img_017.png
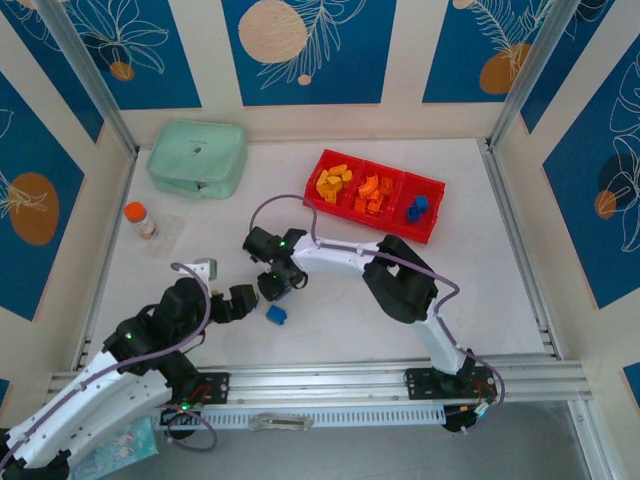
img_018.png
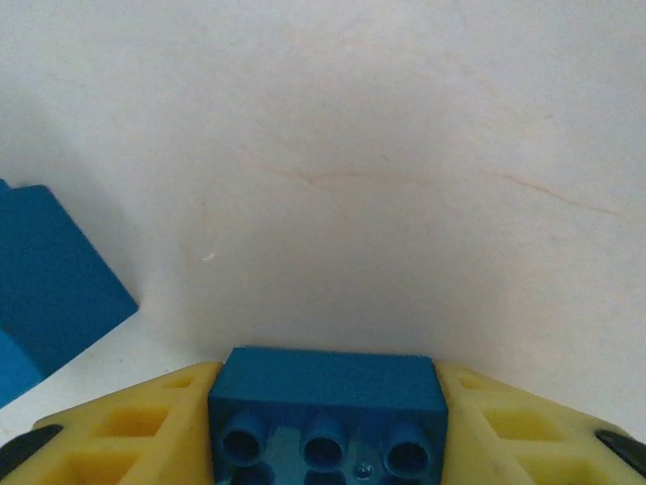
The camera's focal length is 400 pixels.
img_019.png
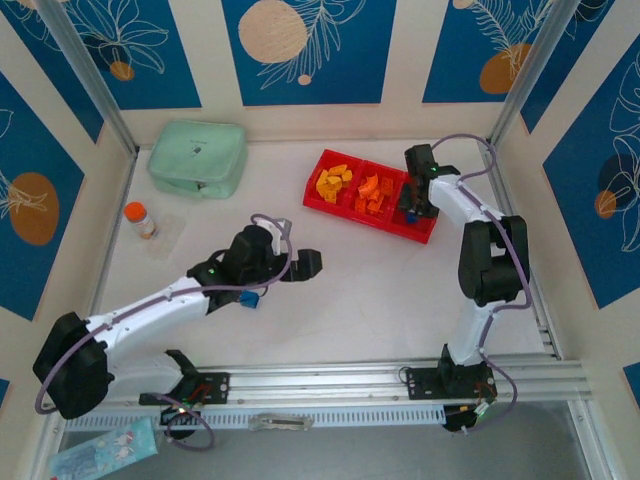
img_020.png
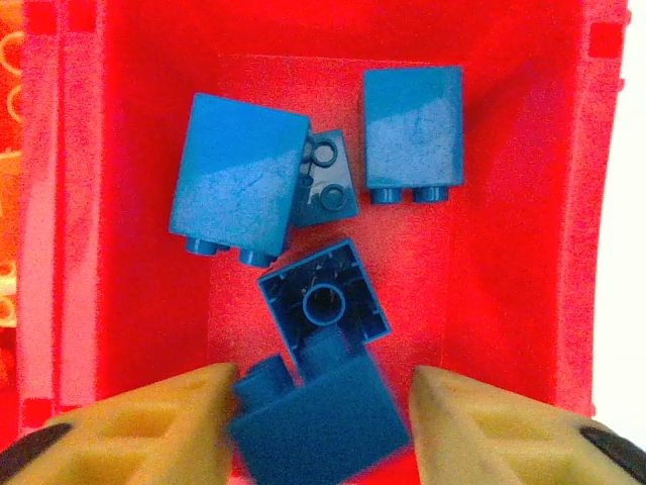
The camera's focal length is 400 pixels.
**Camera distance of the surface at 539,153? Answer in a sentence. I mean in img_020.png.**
It's about 9.6 centimeters away.

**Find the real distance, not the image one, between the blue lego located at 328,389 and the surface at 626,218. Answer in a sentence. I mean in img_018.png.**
The distance is about 7.1 centimeters.

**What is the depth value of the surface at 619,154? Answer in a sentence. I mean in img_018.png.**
I'd estimate 7.8 centimeters.

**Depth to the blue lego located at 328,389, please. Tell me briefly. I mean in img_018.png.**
Estimated at 8.1 centimeters.

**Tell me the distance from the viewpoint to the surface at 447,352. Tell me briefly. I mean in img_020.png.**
About 15.6 centimeters from the camera.

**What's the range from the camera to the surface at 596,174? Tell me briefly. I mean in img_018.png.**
7.9 centimeters, roughly.

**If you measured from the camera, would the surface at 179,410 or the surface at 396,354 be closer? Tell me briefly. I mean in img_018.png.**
The surface at 179,410.

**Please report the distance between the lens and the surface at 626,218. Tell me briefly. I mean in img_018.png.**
Close to 8.1 centimeters.

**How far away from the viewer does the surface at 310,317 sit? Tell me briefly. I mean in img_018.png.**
Roughly 9.5 centimeters.

